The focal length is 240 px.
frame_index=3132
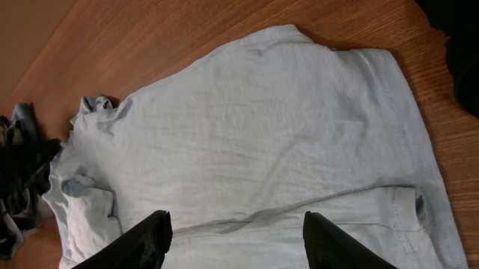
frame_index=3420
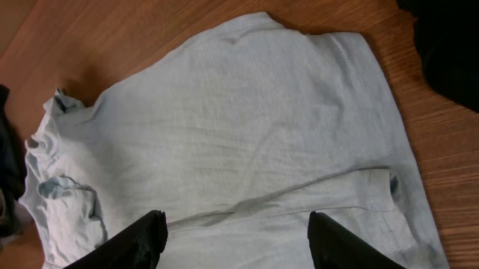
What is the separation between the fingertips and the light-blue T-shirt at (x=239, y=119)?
approx. 0.175 m
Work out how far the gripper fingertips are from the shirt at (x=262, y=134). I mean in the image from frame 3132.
approx. 0.176 m
